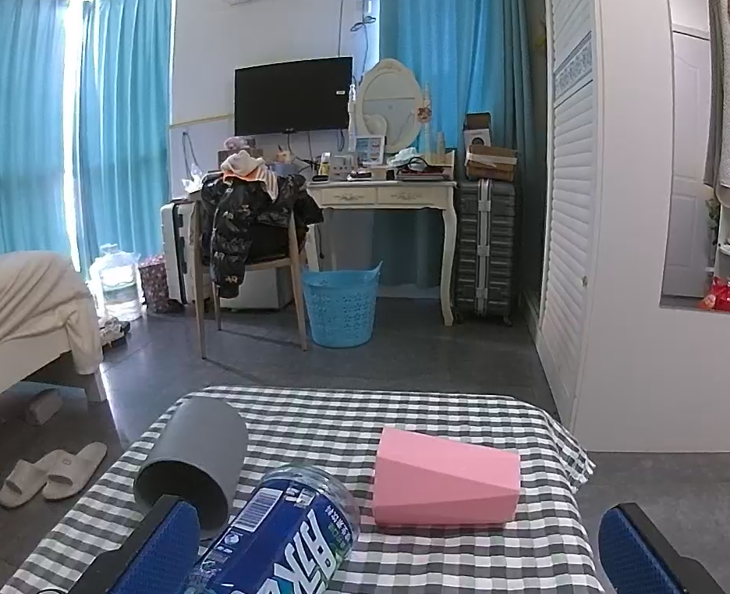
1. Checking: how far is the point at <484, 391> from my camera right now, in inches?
65.7 inches
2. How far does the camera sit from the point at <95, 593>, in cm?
6.1 centimetres
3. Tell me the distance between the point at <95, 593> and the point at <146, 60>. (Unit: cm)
377.1 centimetres
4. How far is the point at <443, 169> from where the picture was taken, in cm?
235.7 centimetres
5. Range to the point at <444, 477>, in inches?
11.4 inches
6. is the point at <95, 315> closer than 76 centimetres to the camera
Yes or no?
no
